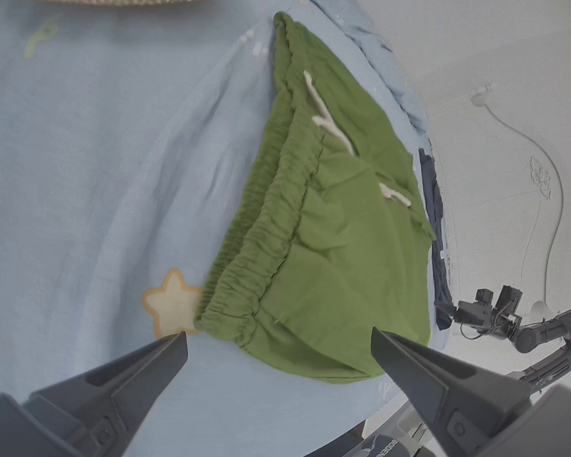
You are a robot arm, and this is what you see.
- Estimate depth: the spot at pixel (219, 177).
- Approximately 0.125 m.
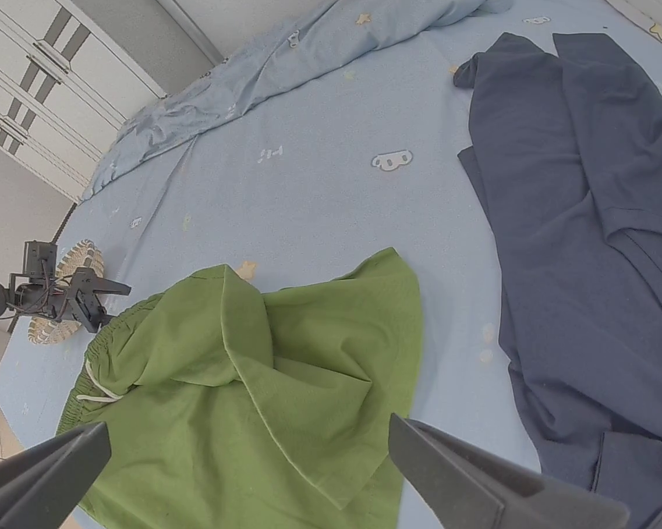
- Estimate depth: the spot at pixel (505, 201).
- Approximately 0.288 m.
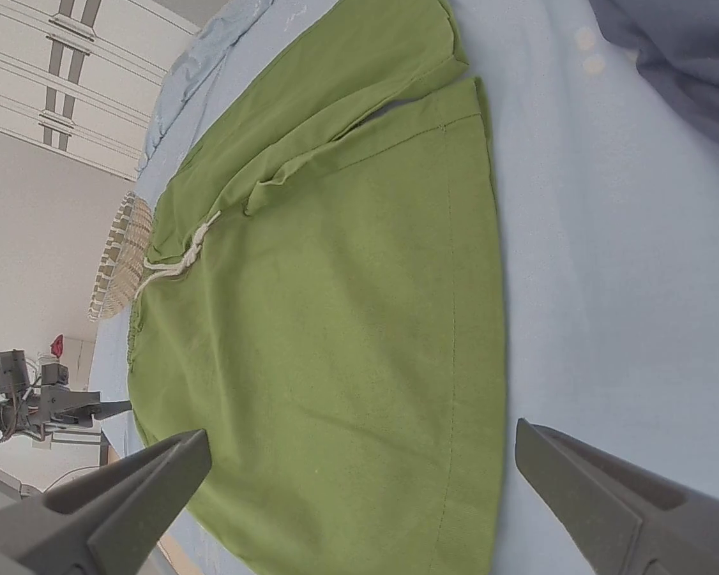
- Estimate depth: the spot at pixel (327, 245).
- Approximately 0.196 m.
